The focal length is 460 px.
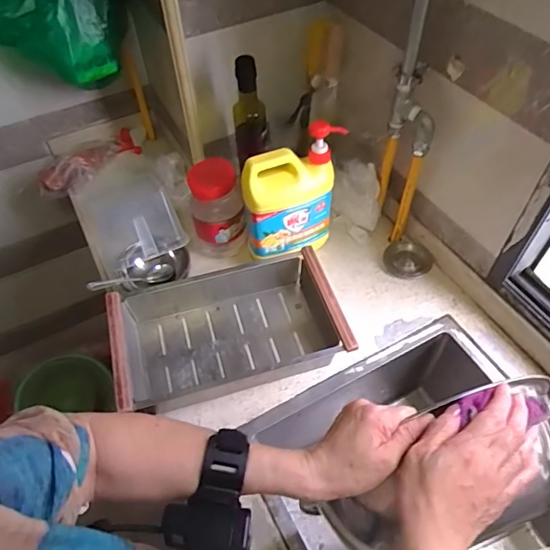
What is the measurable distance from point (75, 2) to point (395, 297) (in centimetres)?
73.1

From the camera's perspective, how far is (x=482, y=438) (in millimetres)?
368

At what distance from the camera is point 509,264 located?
0.699 m

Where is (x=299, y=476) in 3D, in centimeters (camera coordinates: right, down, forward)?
(2.1, 16.7, 38.0)

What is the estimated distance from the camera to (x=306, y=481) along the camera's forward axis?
37.9 centimetres

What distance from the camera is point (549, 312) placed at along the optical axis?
704 mm

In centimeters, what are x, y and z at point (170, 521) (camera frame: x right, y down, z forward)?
(-8.3, 19.5, 36.3)

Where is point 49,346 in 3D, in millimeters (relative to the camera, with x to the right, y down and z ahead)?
(-717, 226, 1458)

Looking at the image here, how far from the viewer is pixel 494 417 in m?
0.380

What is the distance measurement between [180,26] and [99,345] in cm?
110.3

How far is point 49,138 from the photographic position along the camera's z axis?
1005mm

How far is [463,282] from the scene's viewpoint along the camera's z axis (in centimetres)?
78.2

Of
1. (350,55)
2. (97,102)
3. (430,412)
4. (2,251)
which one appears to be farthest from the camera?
(2,251)

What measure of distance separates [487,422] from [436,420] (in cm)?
4.0

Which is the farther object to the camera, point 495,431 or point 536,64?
point 536,64

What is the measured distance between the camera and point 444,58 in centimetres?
64.2

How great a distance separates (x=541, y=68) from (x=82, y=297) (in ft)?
4.225

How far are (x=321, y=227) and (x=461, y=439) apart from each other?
19.17 inches

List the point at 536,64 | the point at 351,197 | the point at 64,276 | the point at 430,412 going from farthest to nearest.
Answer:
the point at 64,276
the point at 351,197
the point at 536,64
the point at 430,412

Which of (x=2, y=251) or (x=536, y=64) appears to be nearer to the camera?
(x=536, y=64)

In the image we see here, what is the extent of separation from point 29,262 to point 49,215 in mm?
181

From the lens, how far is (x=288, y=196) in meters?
0.714
